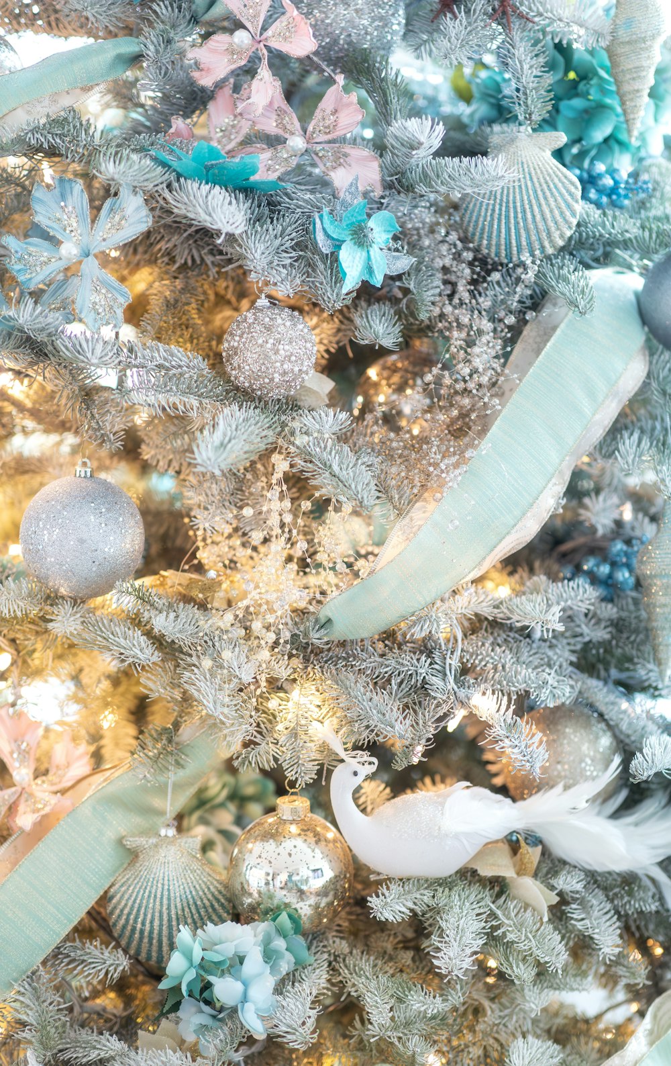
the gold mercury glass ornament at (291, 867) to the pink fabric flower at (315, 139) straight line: 0.460 m
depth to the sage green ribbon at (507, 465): 0.741 m
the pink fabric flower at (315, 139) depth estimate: 0.705 m
